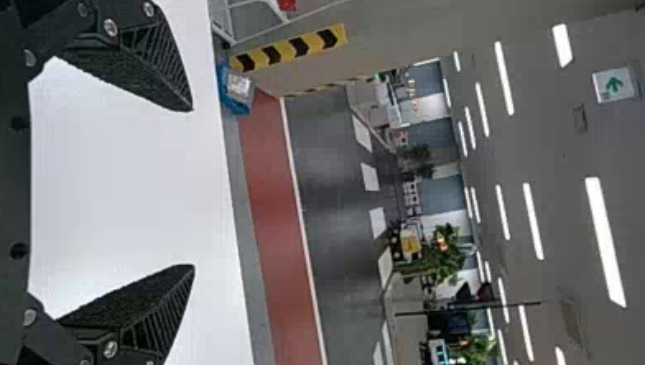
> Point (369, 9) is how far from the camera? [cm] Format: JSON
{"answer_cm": 212.3}
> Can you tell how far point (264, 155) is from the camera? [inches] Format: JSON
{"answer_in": 105.5}
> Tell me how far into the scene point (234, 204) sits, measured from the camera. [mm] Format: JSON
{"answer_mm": 2137}
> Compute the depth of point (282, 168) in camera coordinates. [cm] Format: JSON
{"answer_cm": 296.9}
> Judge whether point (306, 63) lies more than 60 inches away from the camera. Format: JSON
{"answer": true}
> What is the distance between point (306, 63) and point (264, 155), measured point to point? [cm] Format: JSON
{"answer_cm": 73.2}
